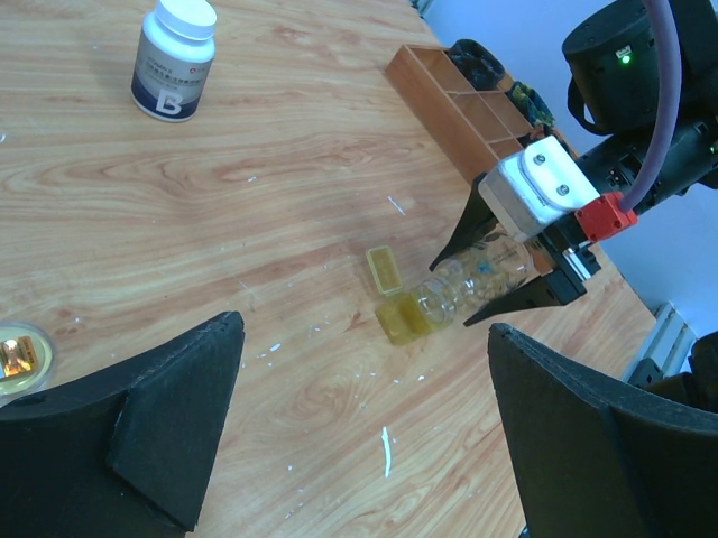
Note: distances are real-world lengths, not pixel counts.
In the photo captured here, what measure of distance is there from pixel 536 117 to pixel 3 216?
0.69m

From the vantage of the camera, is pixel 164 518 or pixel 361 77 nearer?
pixel 164 518

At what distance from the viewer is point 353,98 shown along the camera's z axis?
526 millimetres

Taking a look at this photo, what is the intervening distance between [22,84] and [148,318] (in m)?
0.20

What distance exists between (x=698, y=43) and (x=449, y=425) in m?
0.29

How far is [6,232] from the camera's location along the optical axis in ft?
0.82

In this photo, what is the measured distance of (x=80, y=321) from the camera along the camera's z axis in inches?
9.72

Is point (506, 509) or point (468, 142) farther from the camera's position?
point (468, 142)

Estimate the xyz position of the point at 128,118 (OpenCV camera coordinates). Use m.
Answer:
(-0.184, -0.120, 0.336)

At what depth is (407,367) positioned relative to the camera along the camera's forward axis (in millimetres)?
357

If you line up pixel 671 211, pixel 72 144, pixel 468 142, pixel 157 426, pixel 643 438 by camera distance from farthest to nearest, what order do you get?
pixel 671 211 > pixel 468 142 > pixel 72 144 > pixel 157 426 > pixel 643 438

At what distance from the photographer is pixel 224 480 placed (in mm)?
245

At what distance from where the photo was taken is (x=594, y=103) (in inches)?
10.51

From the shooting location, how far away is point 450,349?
1.291ft

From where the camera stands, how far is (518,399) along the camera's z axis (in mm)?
116

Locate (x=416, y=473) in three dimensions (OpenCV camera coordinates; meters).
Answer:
(0.036, 0.143, 0.311)

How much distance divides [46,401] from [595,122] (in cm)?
31.5

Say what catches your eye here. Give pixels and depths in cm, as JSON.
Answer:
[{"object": "case", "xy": [402, 318], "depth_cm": 36.2}]
